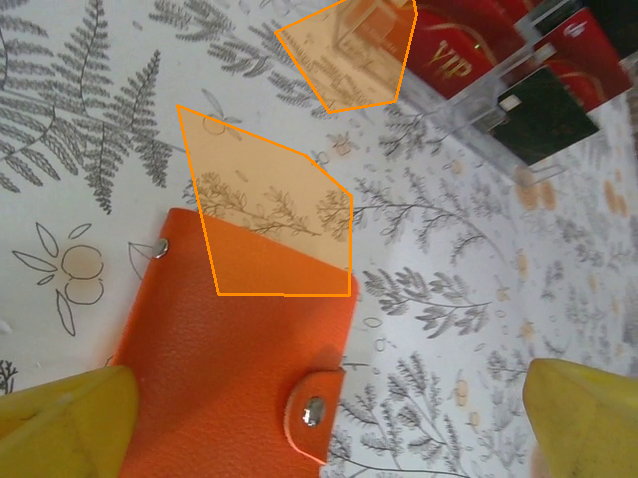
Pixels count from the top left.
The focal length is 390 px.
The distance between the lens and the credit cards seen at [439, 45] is 8.2 in.
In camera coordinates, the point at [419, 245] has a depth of 8.3 in.
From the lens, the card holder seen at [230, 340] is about 4.8 in away.
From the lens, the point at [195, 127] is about 5.6 in away.
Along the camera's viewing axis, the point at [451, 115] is 9.7 in out.
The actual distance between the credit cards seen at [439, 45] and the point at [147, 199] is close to 6.8 in.
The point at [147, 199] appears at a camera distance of 5.0 in.
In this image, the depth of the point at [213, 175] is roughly 5.6 in.
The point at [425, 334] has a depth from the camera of 7.9 in.
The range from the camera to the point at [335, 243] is 6.8 in.
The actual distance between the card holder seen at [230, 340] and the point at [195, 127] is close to 3.0 in.
